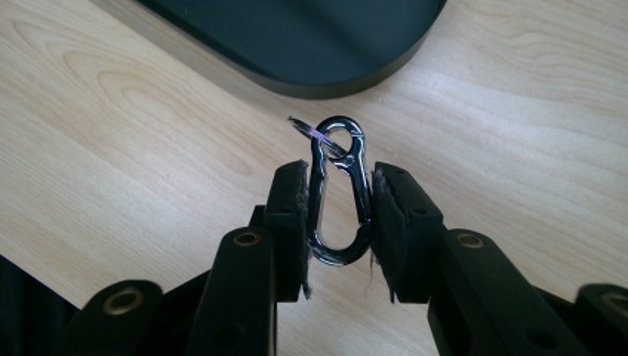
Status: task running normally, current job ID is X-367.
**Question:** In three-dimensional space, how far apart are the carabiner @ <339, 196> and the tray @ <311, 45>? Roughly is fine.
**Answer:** 4 inches

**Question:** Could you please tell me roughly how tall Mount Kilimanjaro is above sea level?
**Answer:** About 5,895 metres

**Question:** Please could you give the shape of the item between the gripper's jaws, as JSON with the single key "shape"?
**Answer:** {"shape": "elongated loop"}

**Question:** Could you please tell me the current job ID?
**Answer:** The current job ID is X-367.

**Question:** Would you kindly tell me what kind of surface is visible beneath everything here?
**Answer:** It is a light-coloured surface with a wood-grain pattern.

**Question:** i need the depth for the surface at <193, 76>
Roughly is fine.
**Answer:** 8 inches

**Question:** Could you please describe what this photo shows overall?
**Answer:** A black two-fingered gripper is positioned around a shiny dark metal carabiner that has a small split ring attached. Beyond it, part of a dark tray with a rounded corner is visible, and everything is above a pale wood-grain surface.

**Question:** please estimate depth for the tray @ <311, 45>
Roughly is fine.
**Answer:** 8 inches

